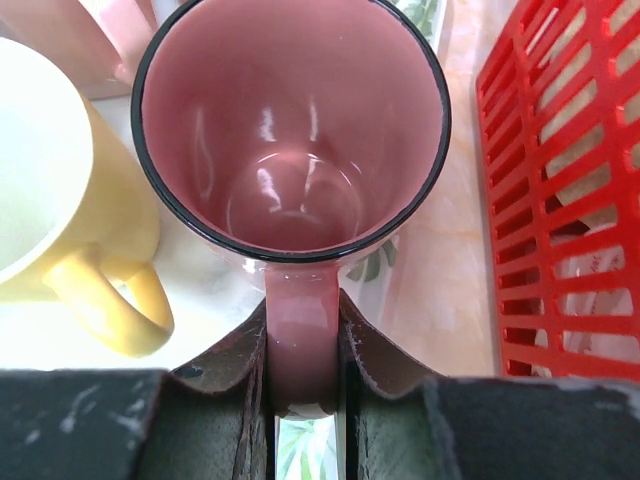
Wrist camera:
If a cursor that belongs on the red mug at (x=292, y=119) sat on the yellow mug at (x=81, y=217) instead, which way would it be off, right or left?
left
If you read the photo like a line of English text, does the yellow mug at (x=81, y=217) come before or after the middle?
before
